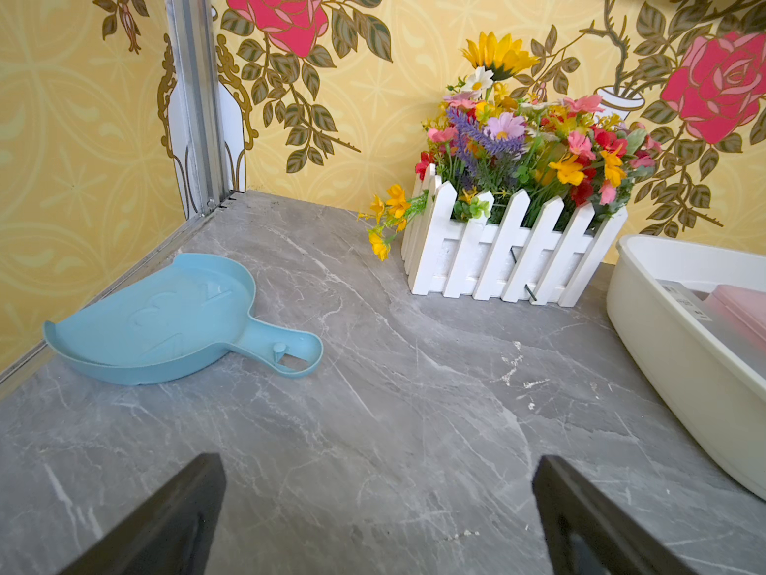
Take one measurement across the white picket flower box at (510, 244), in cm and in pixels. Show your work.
Real size: about 11.9 cm
Endpoints: (499, 296), (523, 190)
Apparent size = sqrt((523 - 499)^2 + (296 - 190)^2) = 109 px
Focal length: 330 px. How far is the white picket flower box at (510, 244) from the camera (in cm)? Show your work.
Depth = focal length * real size / apparent size = 330 * 11.9 / 109 = 36.0 cm
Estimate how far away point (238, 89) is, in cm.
46.0
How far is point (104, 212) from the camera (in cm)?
34.4
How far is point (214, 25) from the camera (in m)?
0.424
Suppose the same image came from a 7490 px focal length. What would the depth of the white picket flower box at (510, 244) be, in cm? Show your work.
Depth = focal length * real size / apparent size = 7490 * 11.9 / 109 = 817.7 cm
